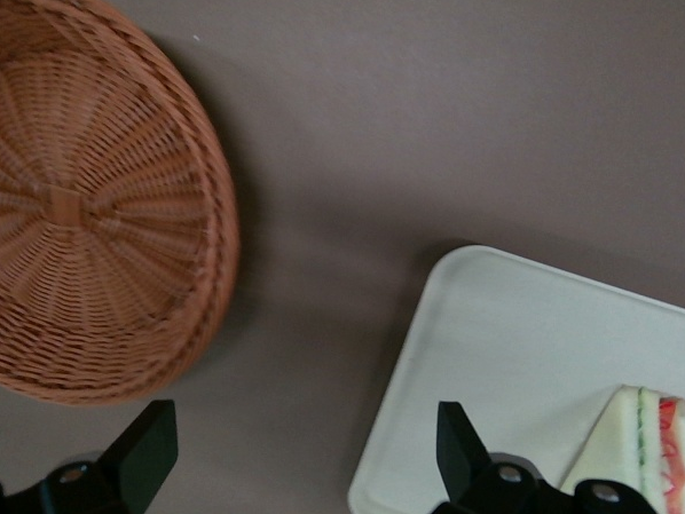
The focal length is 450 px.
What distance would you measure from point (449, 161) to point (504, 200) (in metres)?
0.046

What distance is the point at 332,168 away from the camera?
12.38 inches

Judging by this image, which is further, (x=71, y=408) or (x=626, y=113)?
(x=71, y=408)

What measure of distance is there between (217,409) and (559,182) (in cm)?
32.3

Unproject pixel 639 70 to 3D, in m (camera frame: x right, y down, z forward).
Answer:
(0.183, -0.115, 0.274)

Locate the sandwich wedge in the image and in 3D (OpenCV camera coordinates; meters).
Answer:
(644, 460), at (0.202, 0.137, 0.293)

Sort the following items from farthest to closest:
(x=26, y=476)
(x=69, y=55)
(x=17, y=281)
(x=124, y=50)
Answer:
(x=26, y=476) → (x=17, y=281) → (x=69, y=55) → (x=124, y=50)

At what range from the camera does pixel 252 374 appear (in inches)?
14.44

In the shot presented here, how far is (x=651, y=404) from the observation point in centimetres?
31.5

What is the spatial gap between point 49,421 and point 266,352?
23.2 centimetres

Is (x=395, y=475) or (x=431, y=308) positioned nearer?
(x=431, y=308)

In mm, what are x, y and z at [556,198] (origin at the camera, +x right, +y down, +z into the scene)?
(144, -39, 299)

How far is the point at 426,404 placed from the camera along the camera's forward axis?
35.0 centimetres

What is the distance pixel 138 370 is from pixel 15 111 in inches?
8.25

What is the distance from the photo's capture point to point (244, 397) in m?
0.374

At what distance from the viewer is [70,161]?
329 mm

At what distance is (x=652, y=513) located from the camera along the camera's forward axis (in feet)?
0.291

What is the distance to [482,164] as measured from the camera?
300 millimetres
